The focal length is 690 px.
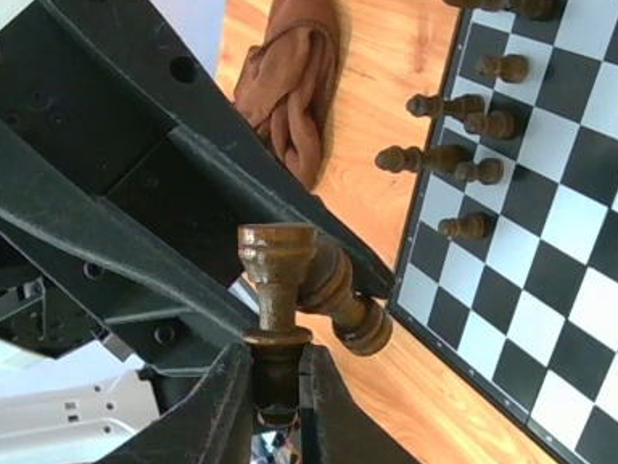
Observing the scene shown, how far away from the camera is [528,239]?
0.381 metres

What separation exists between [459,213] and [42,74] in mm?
291

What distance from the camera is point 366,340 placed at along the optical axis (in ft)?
0.539

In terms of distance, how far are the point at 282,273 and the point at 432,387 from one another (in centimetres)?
36.8

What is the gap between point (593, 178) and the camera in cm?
34.5

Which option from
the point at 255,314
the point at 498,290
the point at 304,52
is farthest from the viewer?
the point at 304,52

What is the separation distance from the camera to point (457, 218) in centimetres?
40.7

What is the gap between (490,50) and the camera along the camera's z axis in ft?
1.307

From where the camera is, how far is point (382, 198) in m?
0.519

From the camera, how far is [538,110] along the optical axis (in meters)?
0.372

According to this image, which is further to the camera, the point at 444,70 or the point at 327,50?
the point at 327,50

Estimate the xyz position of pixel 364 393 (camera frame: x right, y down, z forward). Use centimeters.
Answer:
(4.5, 13.1, 55.2)

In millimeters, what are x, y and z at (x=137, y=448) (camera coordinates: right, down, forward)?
(-22, 27, 86)

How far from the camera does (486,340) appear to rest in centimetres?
41.2

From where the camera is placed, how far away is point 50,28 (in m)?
0.191

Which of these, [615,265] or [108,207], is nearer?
[108,207]

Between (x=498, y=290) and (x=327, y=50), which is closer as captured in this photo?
(x=498, y=290)

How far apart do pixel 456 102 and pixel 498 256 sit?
3.62 inches

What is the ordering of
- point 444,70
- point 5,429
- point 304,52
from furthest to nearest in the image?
point 304,52
point 5,429
point 444,70

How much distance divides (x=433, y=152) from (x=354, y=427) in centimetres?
34.3

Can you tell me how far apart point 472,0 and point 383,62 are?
133 mm

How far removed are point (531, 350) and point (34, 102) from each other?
0.296 m

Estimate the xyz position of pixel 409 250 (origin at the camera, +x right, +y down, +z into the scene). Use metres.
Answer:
(0.068, 0.013, 0.470)
